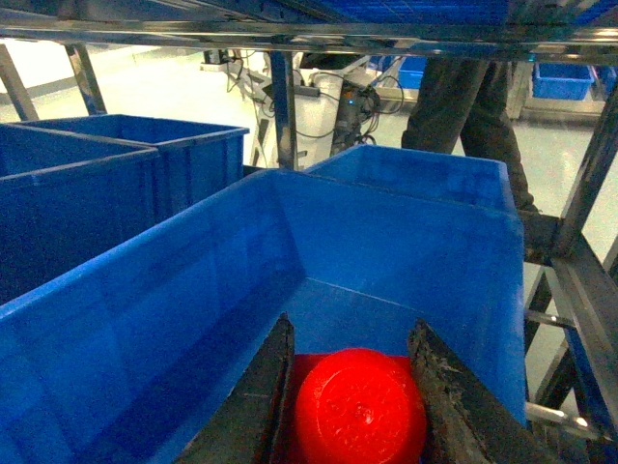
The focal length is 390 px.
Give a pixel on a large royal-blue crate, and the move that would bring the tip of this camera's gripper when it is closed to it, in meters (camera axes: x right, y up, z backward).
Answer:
(193,279), offset (-0.141, -0.019, -0.324)

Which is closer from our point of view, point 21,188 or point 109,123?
point 21,188

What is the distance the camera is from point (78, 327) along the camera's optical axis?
30.6cm

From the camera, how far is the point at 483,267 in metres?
0.460

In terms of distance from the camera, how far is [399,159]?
893 millimetres

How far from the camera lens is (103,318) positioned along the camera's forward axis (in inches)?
12.83

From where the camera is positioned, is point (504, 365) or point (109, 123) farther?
point (109, 123)

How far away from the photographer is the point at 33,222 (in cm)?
53.3

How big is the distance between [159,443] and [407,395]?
35.2 cm

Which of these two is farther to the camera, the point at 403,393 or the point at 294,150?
the point at 294,150

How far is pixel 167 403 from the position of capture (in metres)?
0.385

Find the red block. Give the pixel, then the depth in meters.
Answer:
[359, 407], 0.073 meters

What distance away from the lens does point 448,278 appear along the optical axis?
1.611 feet

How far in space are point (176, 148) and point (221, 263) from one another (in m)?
0.415

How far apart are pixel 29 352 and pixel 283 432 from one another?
0.279 meters

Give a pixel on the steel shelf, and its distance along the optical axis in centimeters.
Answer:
[570,279], 71.2 centimeters

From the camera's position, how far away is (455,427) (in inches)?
2.73

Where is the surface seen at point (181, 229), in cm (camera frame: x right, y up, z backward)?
(-13.4, 1.2, -39.1)

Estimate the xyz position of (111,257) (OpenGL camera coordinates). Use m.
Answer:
(-0.169, -0.013, -0.324)

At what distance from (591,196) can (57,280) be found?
2.944 feet
